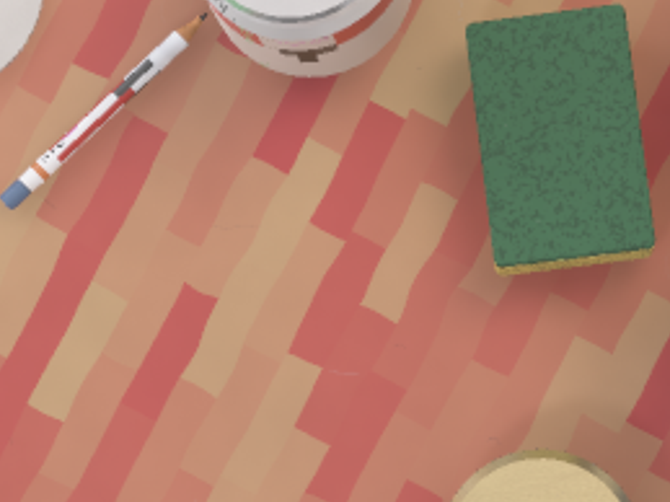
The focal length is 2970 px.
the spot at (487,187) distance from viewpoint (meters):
1.24
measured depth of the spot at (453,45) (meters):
1.28
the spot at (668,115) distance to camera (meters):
1.27
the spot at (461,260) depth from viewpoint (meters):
1.27
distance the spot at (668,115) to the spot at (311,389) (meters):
0.19
